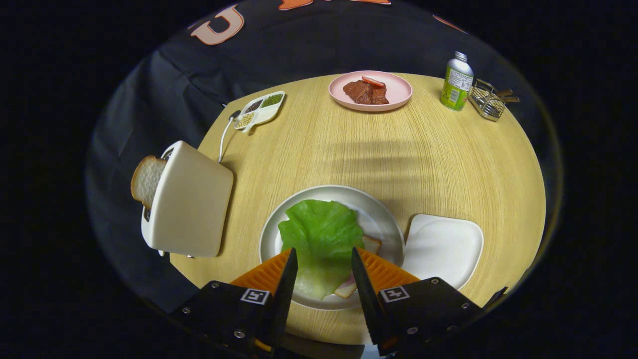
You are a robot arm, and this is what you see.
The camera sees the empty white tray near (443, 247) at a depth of 16.8 centimetres.
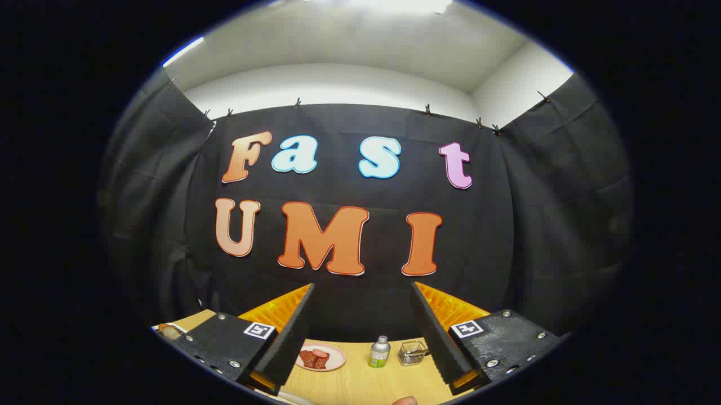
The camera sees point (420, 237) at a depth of 73.8 centimetres.
